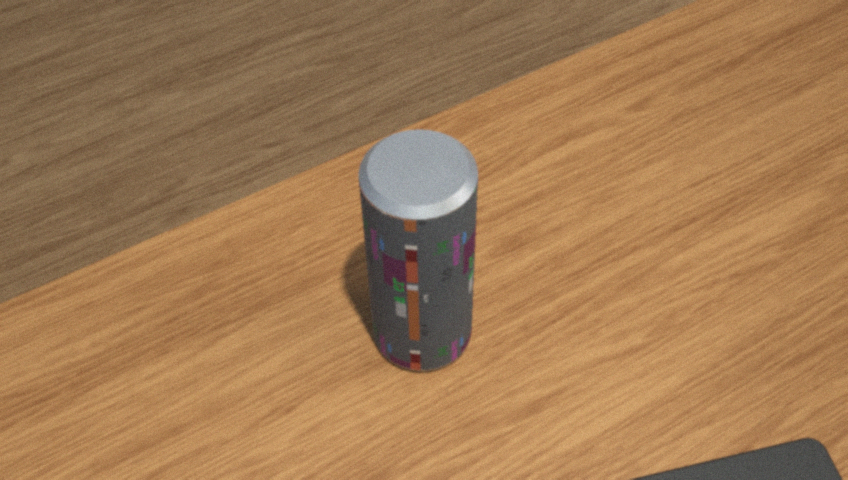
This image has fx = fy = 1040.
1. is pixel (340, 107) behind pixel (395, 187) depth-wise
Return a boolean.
true
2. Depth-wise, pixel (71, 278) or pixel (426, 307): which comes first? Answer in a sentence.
Of pixel (426, 307) and pixel (71, 278), the one nearer the lens is pixel (426, 307).
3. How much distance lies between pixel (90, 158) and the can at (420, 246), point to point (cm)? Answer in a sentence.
The direct distance between pixel (90, 158) and the can at (420, 246) works out to 126.9cm.
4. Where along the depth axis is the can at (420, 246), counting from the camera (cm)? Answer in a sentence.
The distance between the lens and the can at (420, 246) is 46.1cm.
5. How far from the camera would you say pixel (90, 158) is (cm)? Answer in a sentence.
The depth of pixel (90, 158) is 161.4cm.
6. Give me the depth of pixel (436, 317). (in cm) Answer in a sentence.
Measured from the camera, pixel (436, 317) is 50.7cm away.
